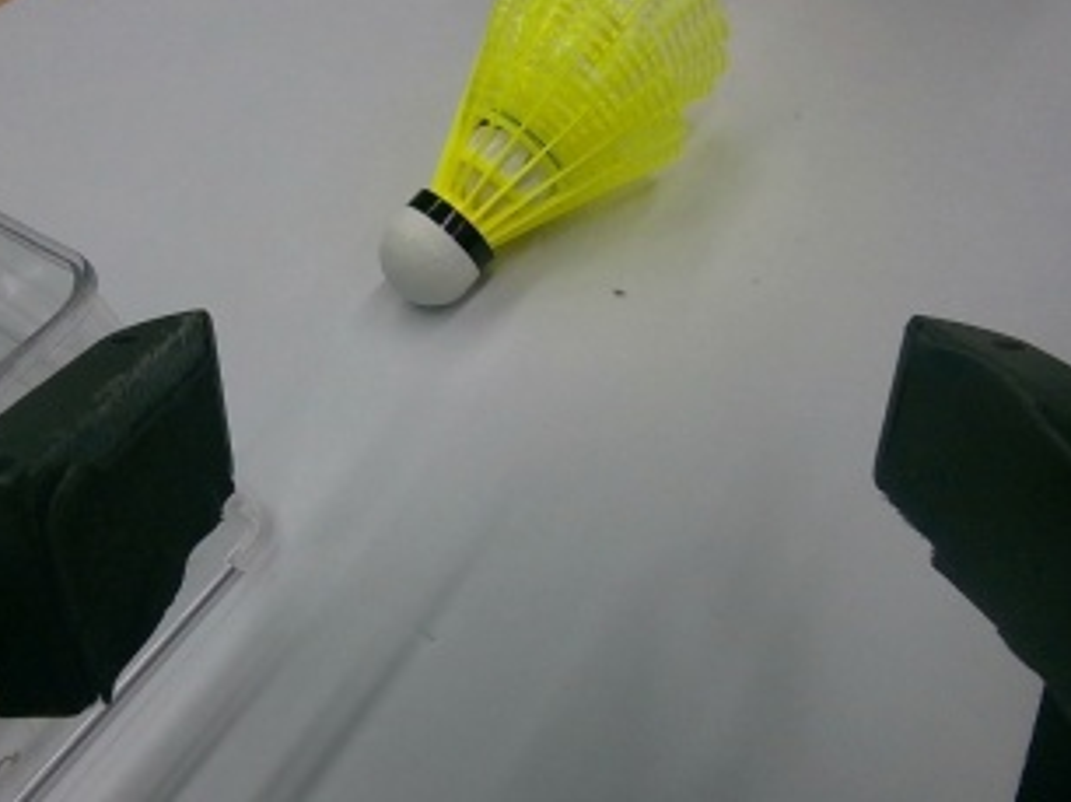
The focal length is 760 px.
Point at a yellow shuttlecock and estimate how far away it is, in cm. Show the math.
Position in the image: (607, 36)
Endpoints: (468, 92), (641, 176)
Apparent span = sqrt((641 - 468)**2 + (176 - 92)**2) = 192 px
True span ~ 5.3 cm
Depth = focal length * true span / apparent span = 760 * 5.3 / 192 = 21.0 cm
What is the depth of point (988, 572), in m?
0.078
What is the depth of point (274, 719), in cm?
14.6
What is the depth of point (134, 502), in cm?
7.5
